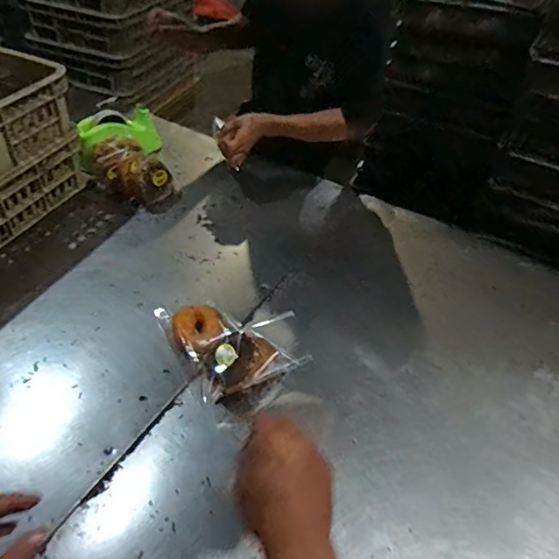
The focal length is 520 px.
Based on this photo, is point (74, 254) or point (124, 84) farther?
point (124, 84)

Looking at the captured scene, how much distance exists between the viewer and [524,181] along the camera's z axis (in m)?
1.14

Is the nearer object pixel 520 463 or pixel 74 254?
pixel 520 463

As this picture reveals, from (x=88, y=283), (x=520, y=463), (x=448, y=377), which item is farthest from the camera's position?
(x=88, y=283)

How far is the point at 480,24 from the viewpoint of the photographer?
53.73 inches

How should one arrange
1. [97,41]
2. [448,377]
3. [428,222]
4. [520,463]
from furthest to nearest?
[97,41], [428,222], [448,377], [520,463]

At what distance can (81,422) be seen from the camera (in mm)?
785

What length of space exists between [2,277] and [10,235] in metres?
0.10

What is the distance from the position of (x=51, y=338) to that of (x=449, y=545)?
686 mm

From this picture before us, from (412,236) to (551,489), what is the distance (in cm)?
53.8

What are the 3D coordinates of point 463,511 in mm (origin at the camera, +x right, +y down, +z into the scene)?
(260, 326, 736)

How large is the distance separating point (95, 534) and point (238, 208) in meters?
0.70

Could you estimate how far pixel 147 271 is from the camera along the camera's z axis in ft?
3.30

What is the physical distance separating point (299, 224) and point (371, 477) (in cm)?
56.2

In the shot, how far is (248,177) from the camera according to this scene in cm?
125.2

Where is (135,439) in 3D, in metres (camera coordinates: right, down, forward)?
(-0.214, 0.237, 0.776)

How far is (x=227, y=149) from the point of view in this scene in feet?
3.67

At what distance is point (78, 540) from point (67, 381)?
245 mm

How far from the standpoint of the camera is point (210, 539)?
0.68 metres

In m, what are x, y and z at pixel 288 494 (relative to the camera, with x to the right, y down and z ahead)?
(0.007, 0.166, 0.404)

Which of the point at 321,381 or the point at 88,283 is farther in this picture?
the point at 88,283

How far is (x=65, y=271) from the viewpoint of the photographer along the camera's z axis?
3.363 feet

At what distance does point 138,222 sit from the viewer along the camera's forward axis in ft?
3.67
